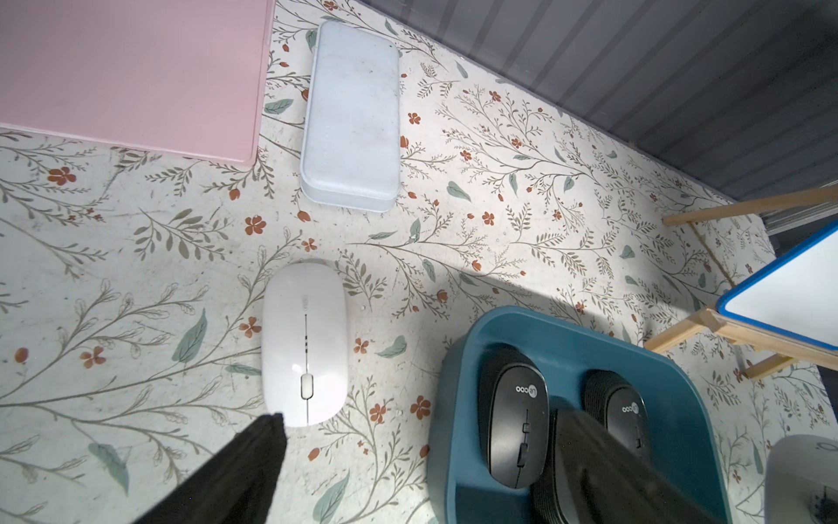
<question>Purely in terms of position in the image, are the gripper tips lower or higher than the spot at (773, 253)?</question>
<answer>Lower</answer>
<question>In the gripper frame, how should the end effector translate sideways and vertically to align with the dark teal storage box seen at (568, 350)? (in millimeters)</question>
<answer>Right: 140 mm, down: 105 mm</answer>
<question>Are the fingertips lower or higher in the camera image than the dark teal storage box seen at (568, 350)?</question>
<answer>Lower</answer>
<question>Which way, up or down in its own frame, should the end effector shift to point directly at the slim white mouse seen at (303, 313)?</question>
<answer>Down</answer>
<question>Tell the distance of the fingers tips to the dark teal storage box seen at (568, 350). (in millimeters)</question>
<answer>229 mm</answer>
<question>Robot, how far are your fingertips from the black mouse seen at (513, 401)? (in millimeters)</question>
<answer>171 mm</answer>
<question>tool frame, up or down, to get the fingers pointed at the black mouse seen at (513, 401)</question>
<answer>Down</answer>
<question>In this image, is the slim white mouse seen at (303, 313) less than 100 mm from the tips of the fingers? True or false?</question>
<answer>False</answer>
